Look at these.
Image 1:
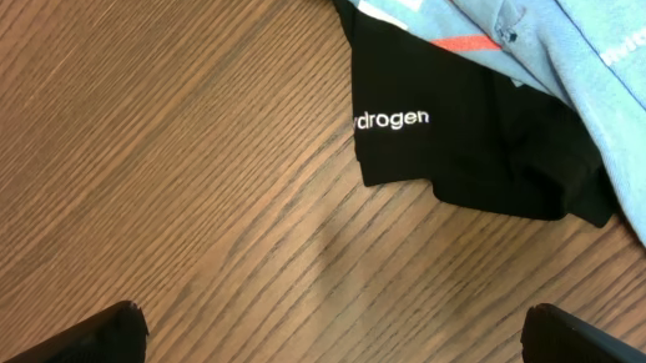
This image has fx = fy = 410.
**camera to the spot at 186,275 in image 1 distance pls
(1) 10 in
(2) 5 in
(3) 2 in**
1

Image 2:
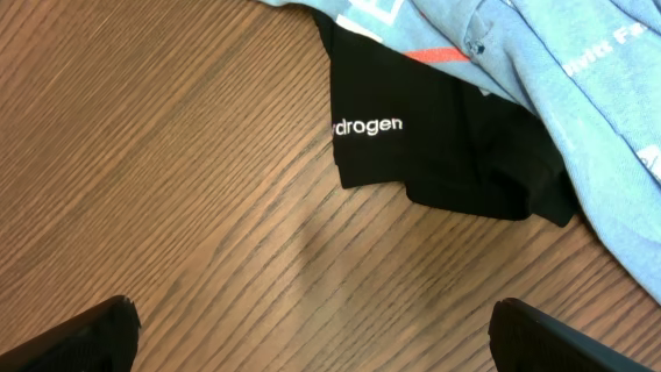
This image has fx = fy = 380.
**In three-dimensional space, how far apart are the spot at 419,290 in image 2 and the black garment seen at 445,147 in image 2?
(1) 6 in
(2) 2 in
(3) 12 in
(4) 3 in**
4

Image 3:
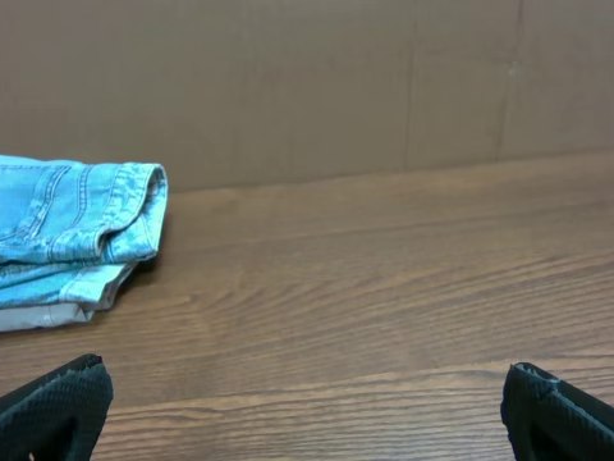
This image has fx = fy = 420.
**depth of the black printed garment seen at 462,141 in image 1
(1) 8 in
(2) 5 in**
1

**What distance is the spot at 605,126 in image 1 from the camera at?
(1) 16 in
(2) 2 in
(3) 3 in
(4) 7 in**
4

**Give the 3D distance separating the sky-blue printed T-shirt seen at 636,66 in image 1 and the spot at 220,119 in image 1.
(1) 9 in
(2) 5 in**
1

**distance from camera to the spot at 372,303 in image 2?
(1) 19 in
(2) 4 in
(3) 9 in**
3

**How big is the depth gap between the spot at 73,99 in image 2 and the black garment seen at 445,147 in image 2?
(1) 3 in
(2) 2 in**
2

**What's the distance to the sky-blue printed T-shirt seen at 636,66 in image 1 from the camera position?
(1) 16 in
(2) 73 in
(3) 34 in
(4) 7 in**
4

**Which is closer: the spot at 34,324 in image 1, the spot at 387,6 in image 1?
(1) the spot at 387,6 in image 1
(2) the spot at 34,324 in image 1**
1

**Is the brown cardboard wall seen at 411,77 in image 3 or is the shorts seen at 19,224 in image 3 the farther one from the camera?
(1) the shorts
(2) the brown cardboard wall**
2

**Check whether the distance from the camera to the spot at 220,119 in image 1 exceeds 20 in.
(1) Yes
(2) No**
2

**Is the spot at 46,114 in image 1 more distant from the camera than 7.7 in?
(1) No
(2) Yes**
2

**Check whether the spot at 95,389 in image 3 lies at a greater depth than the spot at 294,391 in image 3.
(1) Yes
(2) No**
2

